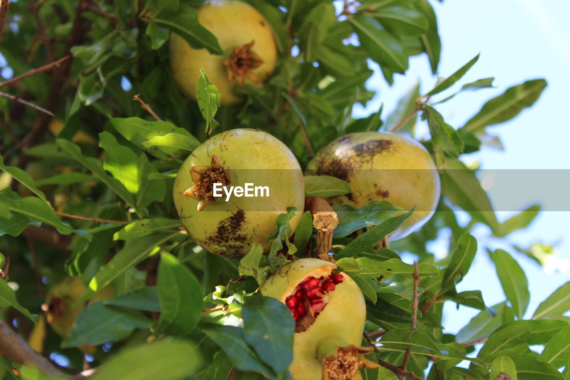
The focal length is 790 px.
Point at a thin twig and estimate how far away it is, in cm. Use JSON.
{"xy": [93, 219], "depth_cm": 51.8}
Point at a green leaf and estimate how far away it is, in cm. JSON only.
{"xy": [124, 262], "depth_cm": 49.7}
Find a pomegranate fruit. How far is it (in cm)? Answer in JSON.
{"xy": [238, 172], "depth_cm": 43.3}
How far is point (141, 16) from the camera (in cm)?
57.9
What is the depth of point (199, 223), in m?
0.444
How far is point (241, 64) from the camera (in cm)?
59.6
